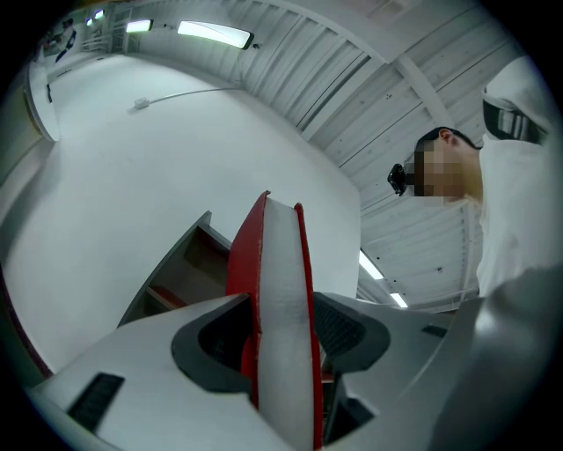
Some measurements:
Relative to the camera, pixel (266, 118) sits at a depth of 103.6 cm.
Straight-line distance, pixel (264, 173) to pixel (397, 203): 169.1 cm.
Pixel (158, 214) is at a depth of 36.9 cm.
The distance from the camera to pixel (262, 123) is 94.9 cm.
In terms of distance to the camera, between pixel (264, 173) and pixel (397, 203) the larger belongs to pixel (397, 203).
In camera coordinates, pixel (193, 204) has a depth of 45.3 cm.
